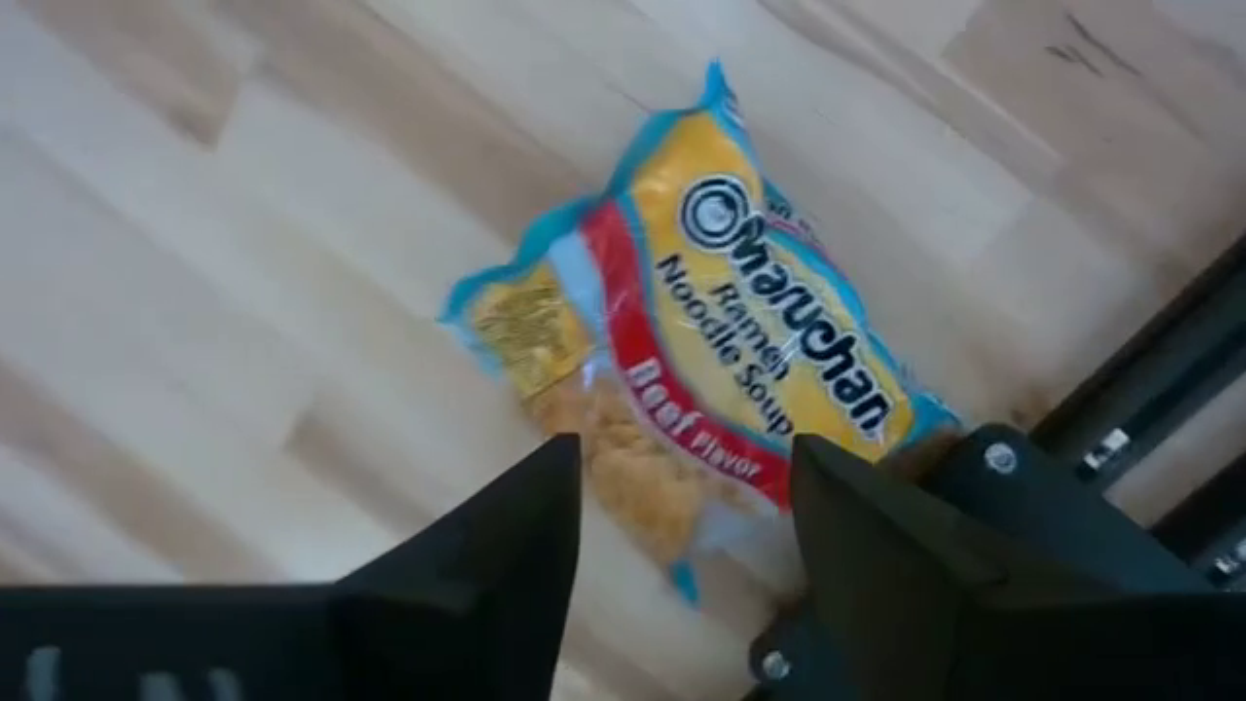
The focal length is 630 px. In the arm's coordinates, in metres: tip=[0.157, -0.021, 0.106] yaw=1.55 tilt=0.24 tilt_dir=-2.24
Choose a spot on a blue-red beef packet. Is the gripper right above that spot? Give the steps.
Blue-red beef packet: at (721, 370)
Where the gripper would land: (716, 359)
Gap right in the image ≈ 0.001 m
Gap up in the image ≈ -0.003 m
Image right, in the arm's axes = (cos(yaw), sin(yaw)) = (cos(1.55), sin(1.55)) = (0.021, 1.000)
Image up, in the arm's axes = (-sin(yaw), cos(yaw)) = (-1.000, 0.021)
Move = gap right * image right + gap up * image up = 0.001 * (0.021, 1.000) + (-0.003) * (-1.000, 0.021) = (0.003, 0.001) m
Goal = tip + move = (0.157, -0.021) + (0.003, 0.001) = (0.160, -0.020) m
Length of the move = sqrt(0.003^2 + 0.001^2) = 0.003 m
Lined up (within 0.02 m)? 0.003 < 0.02, so yes
